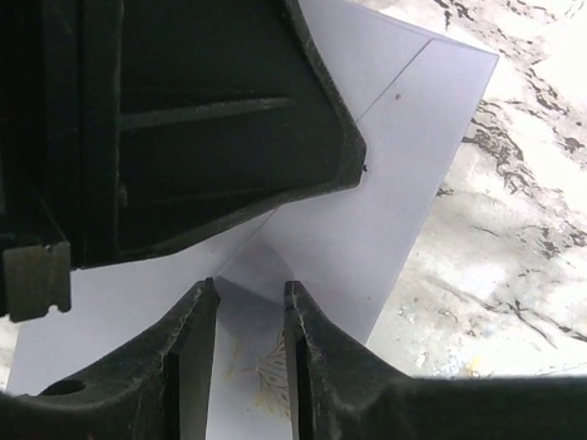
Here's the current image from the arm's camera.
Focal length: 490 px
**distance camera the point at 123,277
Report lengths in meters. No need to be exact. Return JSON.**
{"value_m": 0.16}

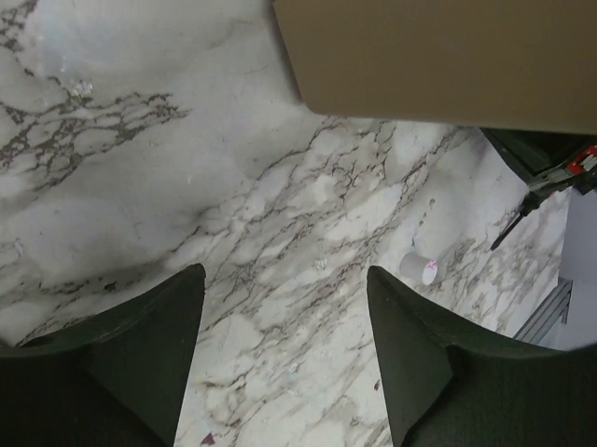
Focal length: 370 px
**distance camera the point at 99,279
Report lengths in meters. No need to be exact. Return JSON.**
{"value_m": 0.14}

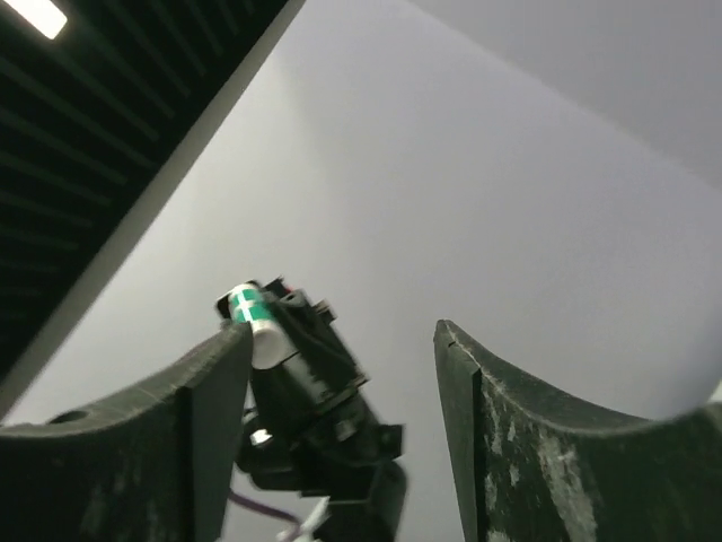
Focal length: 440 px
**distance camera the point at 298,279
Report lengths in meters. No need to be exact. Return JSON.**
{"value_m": 0.76}

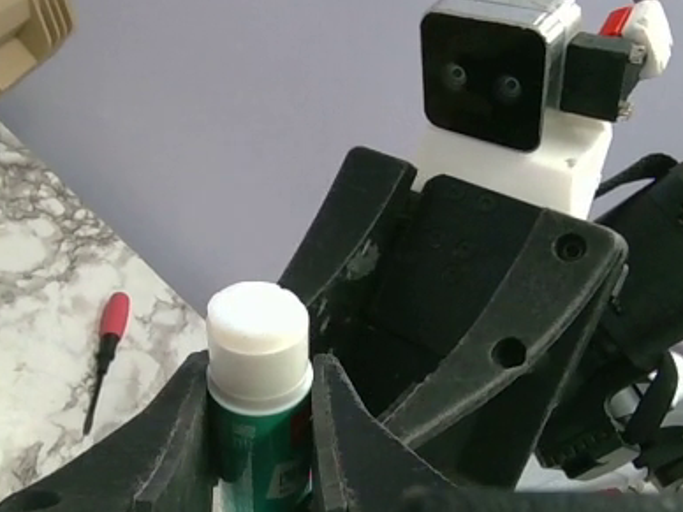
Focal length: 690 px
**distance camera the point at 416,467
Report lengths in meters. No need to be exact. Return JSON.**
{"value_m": 0.09}

